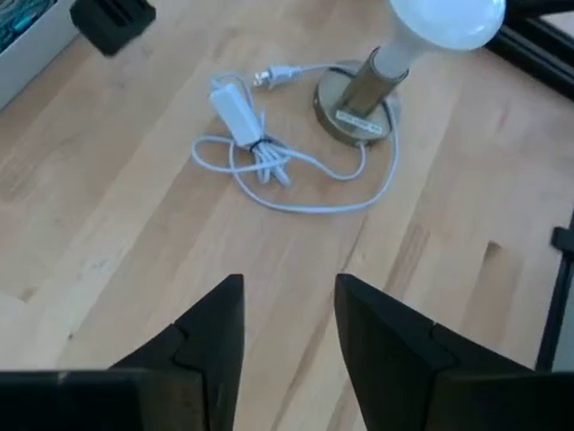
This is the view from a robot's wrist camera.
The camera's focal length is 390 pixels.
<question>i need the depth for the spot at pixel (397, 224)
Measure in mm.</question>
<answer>Around 423 millimetres.</answer>
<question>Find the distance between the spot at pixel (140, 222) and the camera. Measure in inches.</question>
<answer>Around 13.7 inches.</answer>
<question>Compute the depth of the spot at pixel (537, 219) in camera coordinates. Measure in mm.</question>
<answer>About 478 millimetres from the camera.</answer>
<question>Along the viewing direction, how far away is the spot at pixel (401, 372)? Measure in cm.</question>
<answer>Roughly 7.0 centimetres.</answer>
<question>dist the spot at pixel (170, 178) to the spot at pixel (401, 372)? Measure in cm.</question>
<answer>33.1 centimetres or so.</answer>
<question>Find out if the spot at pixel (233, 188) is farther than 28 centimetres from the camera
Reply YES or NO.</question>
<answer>YES</answer>
